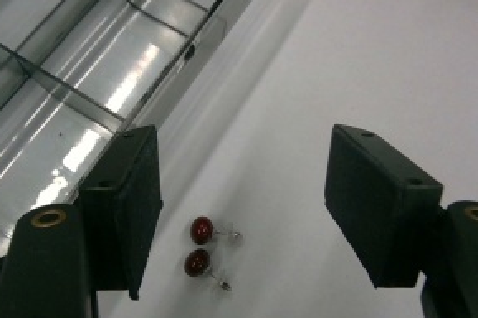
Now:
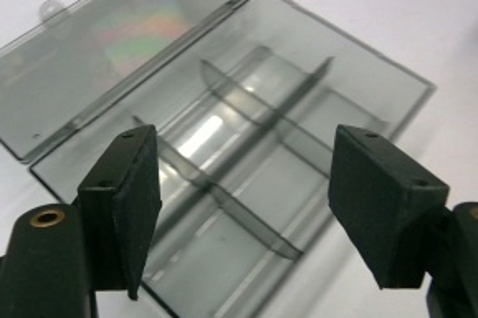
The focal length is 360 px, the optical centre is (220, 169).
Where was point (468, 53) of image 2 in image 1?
out of view
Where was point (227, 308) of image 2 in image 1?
hidden
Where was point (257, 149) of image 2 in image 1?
[102, 19]
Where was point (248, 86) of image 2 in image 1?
out of view
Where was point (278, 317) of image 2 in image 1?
hidden
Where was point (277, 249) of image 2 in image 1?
hidden
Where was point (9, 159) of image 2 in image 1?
out of view
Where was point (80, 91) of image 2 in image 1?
out of view
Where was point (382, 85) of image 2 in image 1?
out of view
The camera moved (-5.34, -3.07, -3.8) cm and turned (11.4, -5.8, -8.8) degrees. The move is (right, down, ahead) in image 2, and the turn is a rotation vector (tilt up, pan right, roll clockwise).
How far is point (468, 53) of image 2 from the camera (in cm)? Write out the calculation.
Same point in image 1: out of view, so can't triangulate
Depth ≈ 27.7 cm
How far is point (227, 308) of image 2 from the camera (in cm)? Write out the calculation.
Same point in image 1: hidden, so can't triangulate
Depth ≈ 18.5 cm
